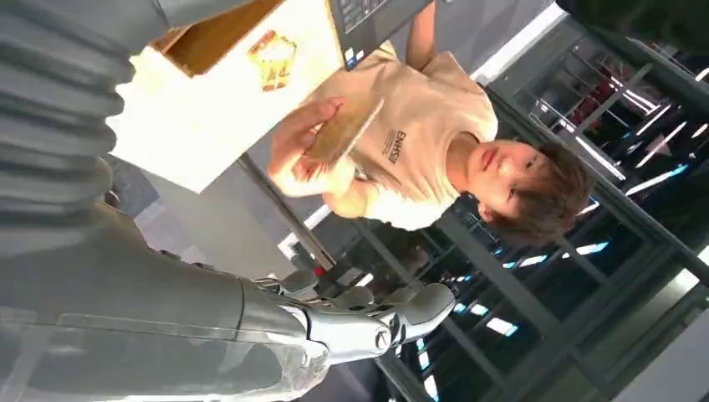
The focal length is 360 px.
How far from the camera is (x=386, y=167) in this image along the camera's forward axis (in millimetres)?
816

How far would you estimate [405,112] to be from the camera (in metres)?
0.814

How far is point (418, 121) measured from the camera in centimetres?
80.3

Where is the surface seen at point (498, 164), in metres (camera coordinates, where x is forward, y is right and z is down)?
(0.674, 0.268, -0.073)

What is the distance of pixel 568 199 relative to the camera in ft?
2.098

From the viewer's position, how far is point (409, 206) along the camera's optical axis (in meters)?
0.795

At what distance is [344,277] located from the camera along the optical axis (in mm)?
1088

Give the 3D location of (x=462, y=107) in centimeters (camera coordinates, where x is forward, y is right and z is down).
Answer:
(82.1, 24.4, -21.8)

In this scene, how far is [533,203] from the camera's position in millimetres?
658

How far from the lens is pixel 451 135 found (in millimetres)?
788

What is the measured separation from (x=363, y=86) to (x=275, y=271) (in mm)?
573

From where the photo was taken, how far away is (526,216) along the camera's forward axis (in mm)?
668

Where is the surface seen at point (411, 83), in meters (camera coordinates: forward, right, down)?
(0.836, 0.131, -0.278)
